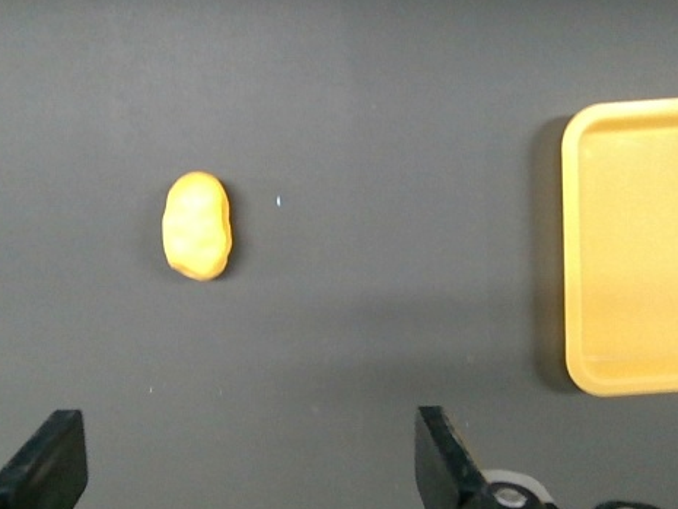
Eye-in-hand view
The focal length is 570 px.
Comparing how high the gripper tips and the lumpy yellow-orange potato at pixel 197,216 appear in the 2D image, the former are lower.
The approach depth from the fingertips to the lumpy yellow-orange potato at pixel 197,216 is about 12.7 inches.
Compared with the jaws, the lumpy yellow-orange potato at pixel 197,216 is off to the left.
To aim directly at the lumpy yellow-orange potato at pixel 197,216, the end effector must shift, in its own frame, up.
